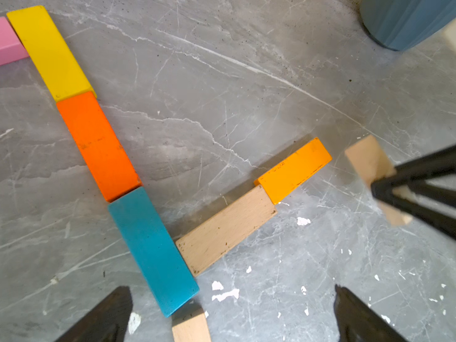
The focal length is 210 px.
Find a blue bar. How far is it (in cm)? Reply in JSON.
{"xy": [153, 252], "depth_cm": 16.0}
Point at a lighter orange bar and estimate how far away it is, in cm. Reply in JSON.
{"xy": [293, 169], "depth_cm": 20.7}
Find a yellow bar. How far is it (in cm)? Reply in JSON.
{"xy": [50, 53], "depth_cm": 17.9}
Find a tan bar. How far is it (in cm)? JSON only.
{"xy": [225, 229], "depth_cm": 17.7}
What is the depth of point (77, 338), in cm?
6.6
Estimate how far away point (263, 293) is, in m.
0.18
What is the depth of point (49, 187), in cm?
16.5
